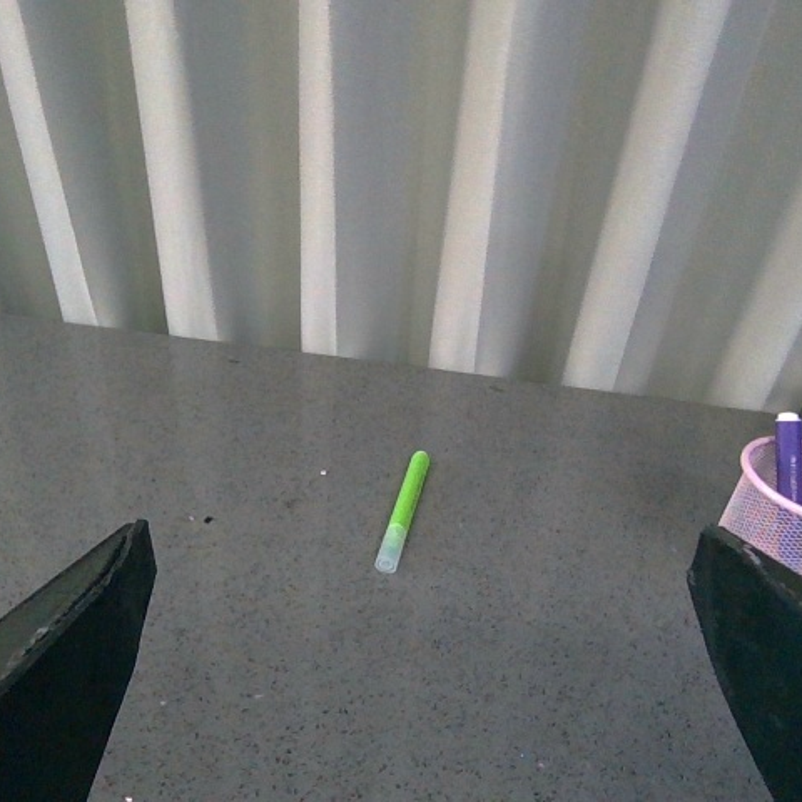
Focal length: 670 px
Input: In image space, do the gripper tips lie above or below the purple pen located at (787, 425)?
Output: below
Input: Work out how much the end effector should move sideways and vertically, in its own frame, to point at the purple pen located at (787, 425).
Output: 27.9 cm right; 15.9 cm down
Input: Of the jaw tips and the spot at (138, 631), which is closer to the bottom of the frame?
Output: the spot at (138, 631)
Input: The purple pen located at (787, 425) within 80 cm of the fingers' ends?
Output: yes
